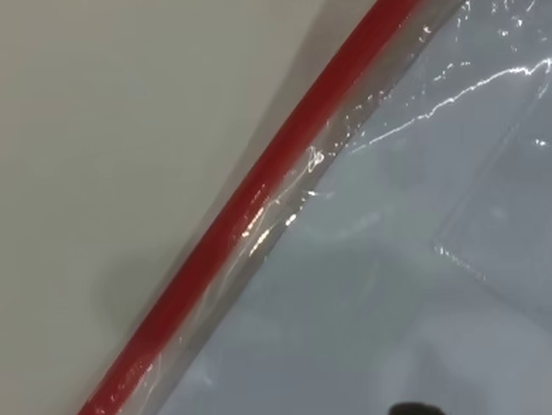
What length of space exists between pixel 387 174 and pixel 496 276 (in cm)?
4.6

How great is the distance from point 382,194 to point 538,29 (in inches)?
2.79

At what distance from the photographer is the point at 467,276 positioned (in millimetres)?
270

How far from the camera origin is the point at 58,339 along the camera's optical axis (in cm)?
27.1

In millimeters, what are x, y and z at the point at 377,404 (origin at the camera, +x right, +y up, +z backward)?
(31, -61, -267)

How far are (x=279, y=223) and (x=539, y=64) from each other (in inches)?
3.74

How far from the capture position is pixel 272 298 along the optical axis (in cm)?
26.9

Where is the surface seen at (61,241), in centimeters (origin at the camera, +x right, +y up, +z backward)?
(-6.8, -1.1, -27.4)

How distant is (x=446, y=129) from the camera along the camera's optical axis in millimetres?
275

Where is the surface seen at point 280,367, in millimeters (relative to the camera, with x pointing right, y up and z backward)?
(2, -50, -267)

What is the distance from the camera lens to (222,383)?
0.266 m

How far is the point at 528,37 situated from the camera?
27.9 centimetres

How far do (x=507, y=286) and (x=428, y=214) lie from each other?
0.109 ft

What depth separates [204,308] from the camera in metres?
0.268

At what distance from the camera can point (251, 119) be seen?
0.914 feet

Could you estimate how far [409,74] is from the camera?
0.908ft

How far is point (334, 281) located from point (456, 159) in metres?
0.054

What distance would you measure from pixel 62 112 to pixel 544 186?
15.2 centimetres
